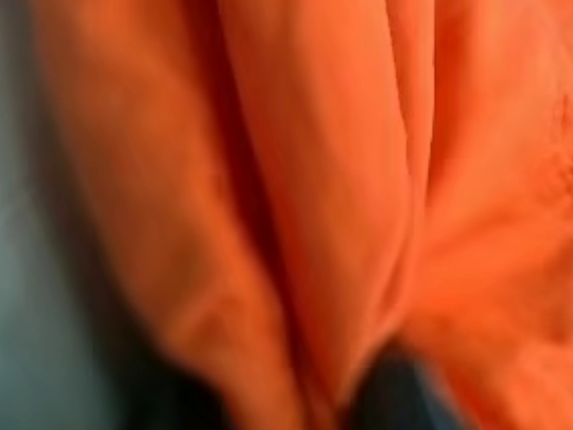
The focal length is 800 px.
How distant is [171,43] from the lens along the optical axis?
0.07 metres

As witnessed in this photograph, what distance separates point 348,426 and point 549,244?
64 mm

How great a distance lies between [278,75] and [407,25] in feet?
0.08

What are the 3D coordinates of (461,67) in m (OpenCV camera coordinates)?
(0.023, -0.020, 0.111)

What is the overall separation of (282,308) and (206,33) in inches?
1.05

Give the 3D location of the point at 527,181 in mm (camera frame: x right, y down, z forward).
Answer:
(36, -5, 123)

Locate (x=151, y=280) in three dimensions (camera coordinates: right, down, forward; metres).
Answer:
(-0.012, 0.006, 0.071)

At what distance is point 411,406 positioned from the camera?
66mm

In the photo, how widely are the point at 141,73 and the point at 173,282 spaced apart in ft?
0.06

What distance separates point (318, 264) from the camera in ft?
0.23

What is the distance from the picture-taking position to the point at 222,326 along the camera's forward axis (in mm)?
68

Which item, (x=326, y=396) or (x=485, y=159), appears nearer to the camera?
(x=326, y=396)

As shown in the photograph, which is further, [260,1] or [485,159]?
[485,159]

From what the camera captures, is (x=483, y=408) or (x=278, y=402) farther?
(x=483, y=408)

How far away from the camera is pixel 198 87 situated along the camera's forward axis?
0.07 metres

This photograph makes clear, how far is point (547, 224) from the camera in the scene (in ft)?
0.41

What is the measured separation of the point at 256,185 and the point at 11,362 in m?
0.03

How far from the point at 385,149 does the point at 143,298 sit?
0.03 m

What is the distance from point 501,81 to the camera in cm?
11.7

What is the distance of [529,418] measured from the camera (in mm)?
99

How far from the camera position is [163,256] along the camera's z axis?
71mm
